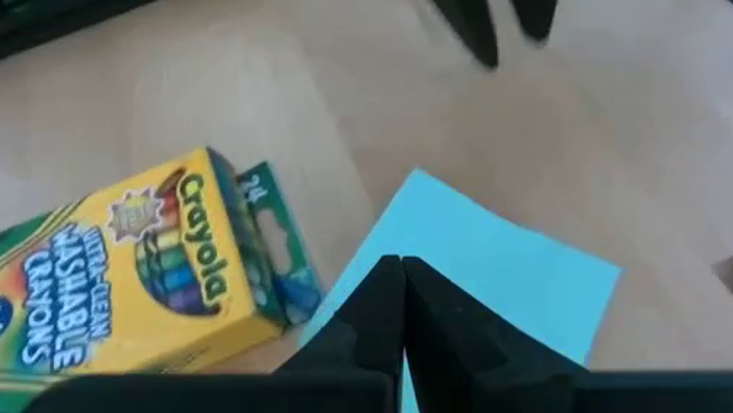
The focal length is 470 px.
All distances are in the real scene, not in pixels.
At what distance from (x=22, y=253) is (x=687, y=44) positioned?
0.882 feet

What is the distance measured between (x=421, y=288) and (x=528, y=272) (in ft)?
0.239

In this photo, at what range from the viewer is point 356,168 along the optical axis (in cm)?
19.0

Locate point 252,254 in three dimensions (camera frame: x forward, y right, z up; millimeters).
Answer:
(160, -39, -16)

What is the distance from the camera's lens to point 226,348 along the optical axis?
15.0cm

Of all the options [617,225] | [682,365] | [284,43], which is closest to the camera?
[682,365]

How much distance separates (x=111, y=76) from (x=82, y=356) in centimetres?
15.2

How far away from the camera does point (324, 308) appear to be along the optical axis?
15.1 cm

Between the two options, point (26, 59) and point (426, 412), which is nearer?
point (426, 412)

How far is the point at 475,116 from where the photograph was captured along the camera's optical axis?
19.4cm

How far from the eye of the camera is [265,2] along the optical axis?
9.61 inches

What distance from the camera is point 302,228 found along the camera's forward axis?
182mm

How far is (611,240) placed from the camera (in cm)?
16.4

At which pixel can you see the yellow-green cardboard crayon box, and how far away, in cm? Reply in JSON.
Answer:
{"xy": [110, 288], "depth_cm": 14.9}

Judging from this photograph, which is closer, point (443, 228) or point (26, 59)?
point (443, 228)

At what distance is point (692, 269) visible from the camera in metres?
0.156

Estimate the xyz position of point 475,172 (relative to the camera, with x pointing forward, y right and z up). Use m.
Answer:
(0.183, 0.042, 0.013)

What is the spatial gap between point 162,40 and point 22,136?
82 mm
